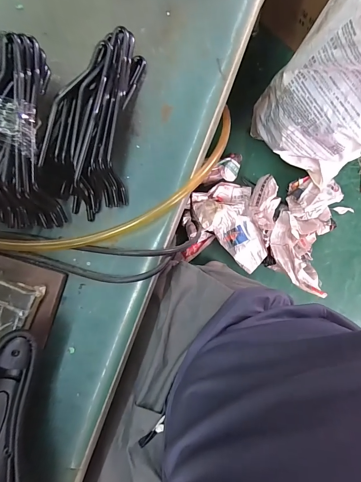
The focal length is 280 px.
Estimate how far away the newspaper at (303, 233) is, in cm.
101.2
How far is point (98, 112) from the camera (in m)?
0.31
